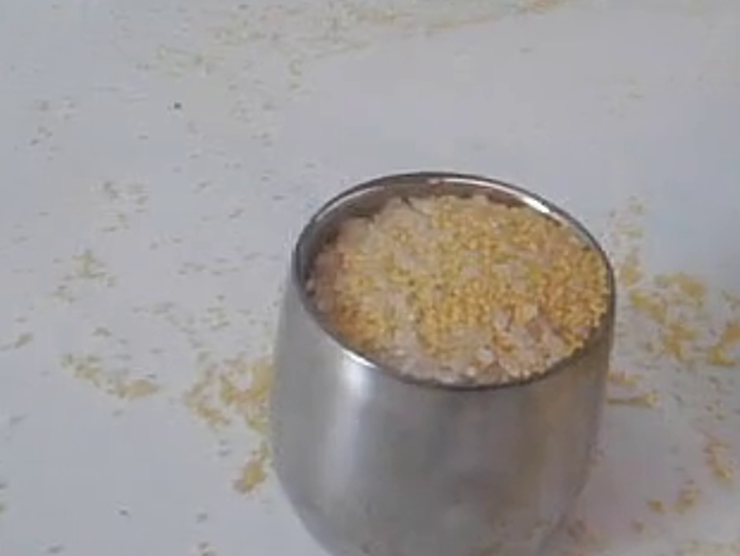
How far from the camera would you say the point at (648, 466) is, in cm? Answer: around 30.9 cm
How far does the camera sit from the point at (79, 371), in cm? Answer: around 34.0 cm
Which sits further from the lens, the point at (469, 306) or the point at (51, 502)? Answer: the point at (51, 502)
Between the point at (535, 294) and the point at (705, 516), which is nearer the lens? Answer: the point at (535, 294)
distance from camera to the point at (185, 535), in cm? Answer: around 29.6 cm
